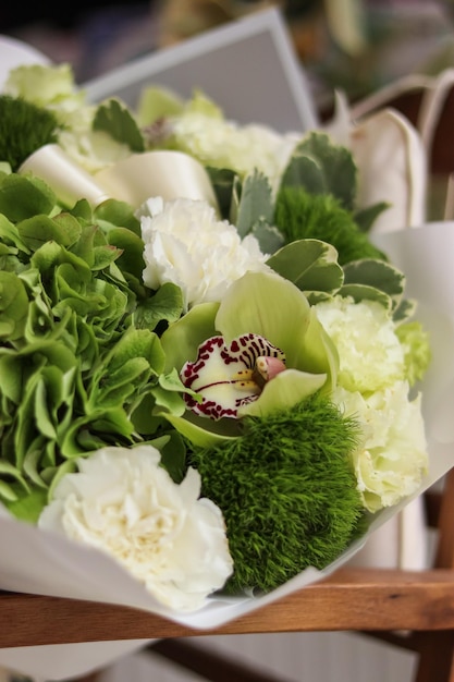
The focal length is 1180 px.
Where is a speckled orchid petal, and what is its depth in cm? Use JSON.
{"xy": [230, 374], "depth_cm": 44.2}
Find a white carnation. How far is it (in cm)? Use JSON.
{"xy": [145, 522], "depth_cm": 40.4}
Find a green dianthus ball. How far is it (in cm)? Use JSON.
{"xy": [285, 492], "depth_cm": 42.5}
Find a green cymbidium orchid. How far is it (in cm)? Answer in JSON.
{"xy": [264, 338], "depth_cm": 44.2}
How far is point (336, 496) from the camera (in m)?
0.434
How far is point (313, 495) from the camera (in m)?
0.427
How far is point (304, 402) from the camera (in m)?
0.431
